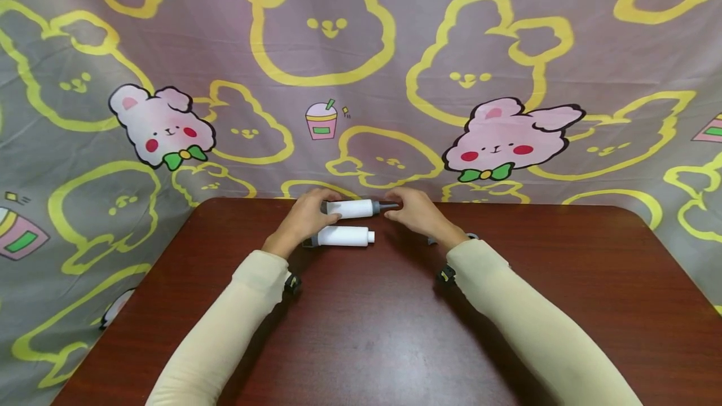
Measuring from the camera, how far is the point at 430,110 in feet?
1.35

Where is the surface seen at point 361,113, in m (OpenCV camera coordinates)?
(0.000, -0.167, 0.448)

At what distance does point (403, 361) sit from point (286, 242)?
267 mm

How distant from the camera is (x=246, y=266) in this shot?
1.241 ft

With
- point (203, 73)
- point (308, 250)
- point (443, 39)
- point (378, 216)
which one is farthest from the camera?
point (378, 216)

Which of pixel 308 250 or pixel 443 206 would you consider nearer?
pixel 308 250

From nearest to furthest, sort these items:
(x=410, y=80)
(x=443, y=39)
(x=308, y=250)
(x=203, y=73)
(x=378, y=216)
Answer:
(x=443, y=39), (x=410, y=80), (x=203, y=73), (x=308, y=250), (x=378, y=216)

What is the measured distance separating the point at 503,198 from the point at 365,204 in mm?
305

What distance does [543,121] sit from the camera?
408 mm

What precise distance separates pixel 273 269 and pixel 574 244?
556 millimetres

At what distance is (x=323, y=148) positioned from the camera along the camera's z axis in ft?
1.70

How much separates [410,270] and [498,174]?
0.878ft

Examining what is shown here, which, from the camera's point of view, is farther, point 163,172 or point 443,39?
point 163,172

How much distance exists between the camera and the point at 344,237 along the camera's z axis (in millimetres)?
524

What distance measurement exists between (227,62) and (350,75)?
182 mm

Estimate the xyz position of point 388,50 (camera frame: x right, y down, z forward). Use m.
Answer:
(0.035, -0.220, 0.346)

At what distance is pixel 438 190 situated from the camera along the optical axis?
582 millimetres

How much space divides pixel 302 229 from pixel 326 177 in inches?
7.22

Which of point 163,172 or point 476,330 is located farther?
point 163,172

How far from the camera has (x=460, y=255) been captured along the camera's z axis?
1.203 ft

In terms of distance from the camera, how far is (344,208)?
57.2 cm

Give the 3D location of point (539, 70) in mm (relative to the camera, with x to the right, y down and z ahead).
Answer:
(234, -194, 349)

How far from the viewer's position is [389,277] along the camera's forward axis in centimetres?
50.0
